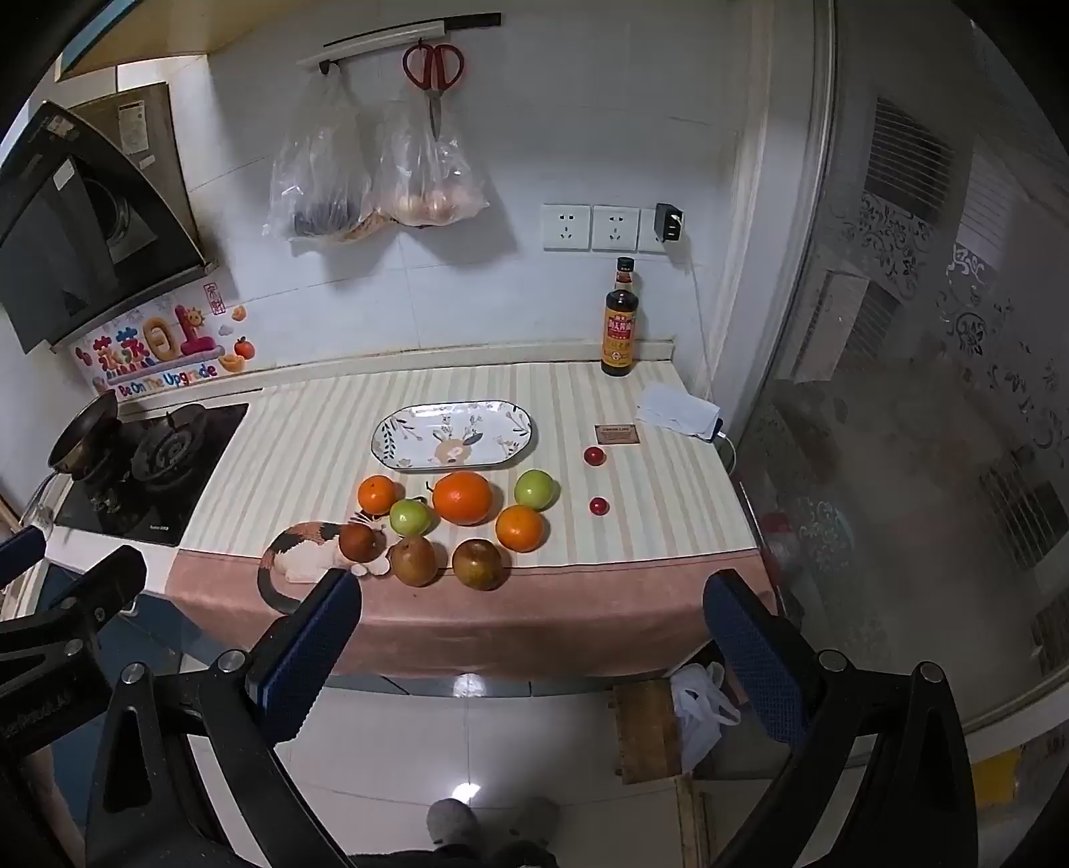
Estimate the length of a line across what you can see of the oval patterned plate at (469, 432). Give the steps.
Real size ≈ 27.7 cm
Edge pixels: (372, 442), (531, 429)
Size in the image = √((531 - 372)² + (442 - 429)²) = 160 px
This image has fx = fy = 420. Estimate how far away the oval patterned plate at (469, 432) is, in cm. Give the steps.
Distance from the camera = focal length · real size / size in the image = 420 · 27.7 / 160 = 72.7 cm
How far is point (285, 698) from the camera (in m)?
0.066
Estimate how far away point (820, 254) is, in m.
0.482
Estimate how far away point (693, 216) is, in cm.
63.9
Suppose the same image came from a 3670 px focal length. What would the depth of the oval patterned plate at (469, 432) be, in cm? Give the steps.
Distance from the camera = focal length · real size / size in the image = 3670 · 27.7 / 160 = 635.4 cm
